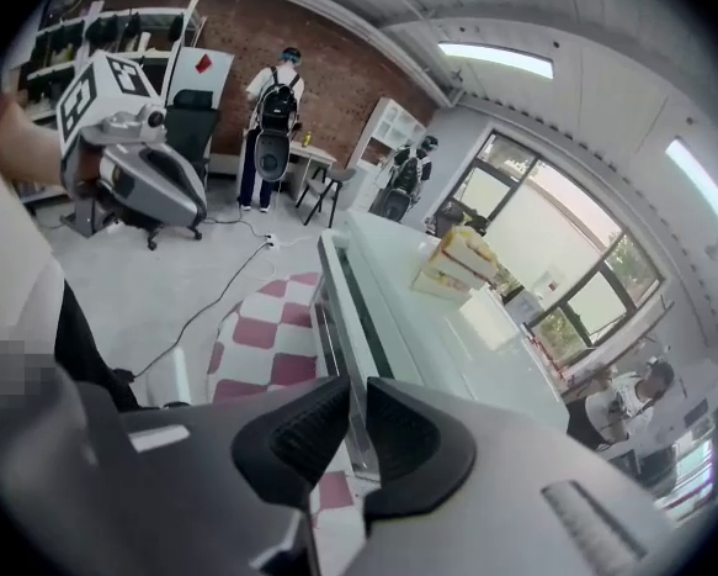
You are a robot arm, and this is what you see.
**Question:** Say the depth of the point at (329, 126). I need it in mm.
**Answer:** About 2210 millimeters.

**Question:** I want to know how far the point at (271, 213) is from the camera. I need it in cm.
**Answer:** About 197.0 centimeters.

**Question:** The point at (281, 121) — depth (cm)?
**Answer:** About 121.6 centimeters.

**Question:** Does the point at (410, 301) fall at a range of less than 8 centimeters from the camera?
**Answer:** No.

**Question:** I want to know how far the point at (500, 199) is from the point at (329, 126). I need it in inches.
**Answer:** About 113.2 inches.

